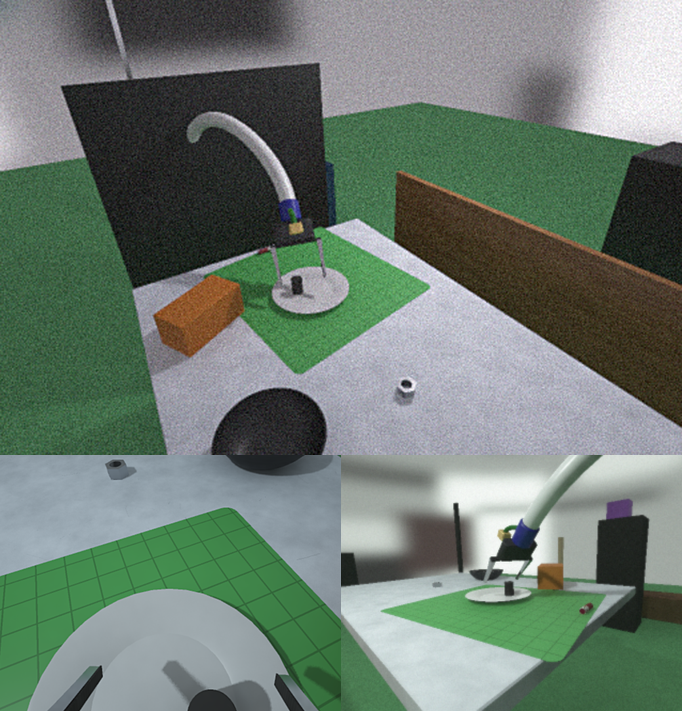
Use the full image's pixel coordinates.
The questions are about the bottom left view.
Shift needed to aim at the nut, excluding any forward motion? Give it in centimetres. No need to be exact. Answer in a sentence.
The offset is 12 cm left and 19 cm up.
What's the forward offset of the nut from the fingertips along the tool axis? Give it in centimetres. No need to be exact. Answer in a sentence.
The nut is 25 cm ahead.
